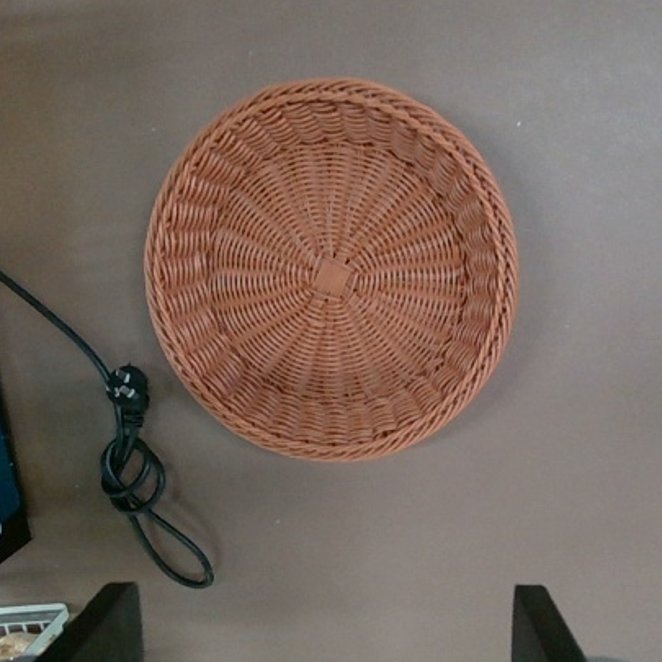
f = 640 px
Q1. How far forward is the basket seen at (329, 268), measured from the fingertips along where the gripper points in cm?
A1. Approximately 38.3 centimetres

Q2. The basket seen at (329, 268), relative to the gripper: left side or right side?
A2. Left

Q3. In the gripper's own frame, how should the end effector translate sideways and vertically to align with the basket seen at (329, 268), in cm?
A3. Left 2.7 centimetres, up 9.2 centimetres

